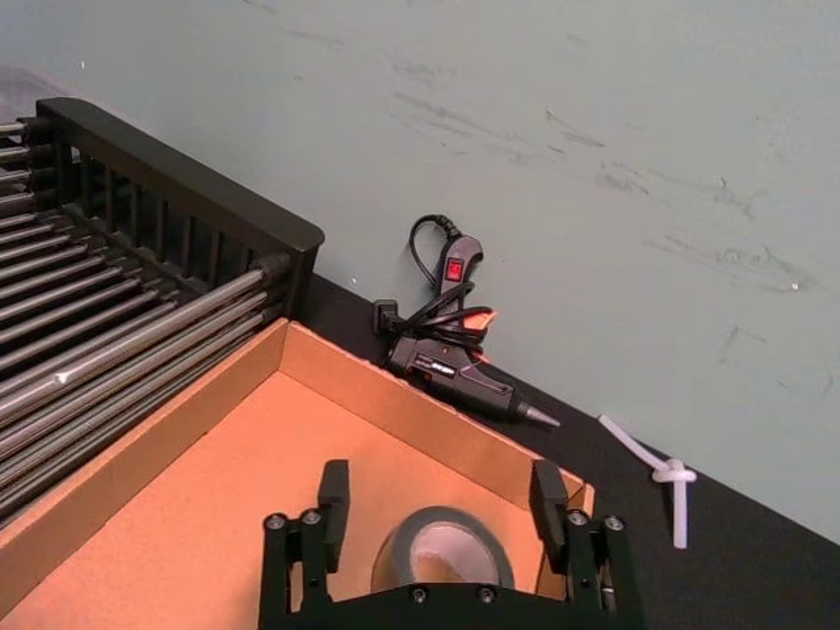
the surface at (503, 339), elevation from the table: 22mm
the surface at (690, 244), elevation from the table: 146mm
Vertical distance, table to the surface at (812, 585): 0mm
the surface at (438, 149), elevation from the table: 128mm
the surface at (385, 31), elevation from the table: 181mm
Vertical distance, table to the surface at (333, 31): 167mm
